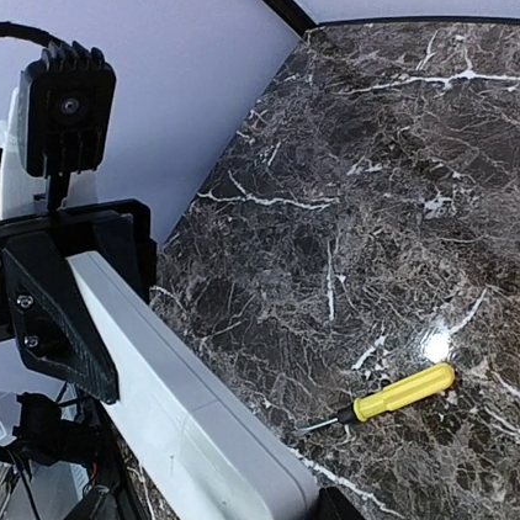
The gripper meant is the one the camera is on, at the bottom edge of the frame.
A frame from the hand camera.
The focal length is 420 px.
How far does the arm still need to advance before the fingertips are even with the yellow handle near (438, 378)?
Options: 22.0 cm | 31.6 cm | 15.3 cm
15.3 cm
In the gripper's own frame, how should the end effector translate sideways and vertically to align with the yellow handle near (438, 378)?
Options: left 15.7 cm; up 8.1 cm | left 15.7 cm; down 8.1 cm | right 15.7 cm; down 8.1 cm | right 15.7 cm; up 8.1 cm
right 15.7 cm; down 8.1 cm
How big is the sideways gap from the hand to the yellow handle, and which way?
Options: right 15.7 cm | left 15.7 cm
right 15.7 cm
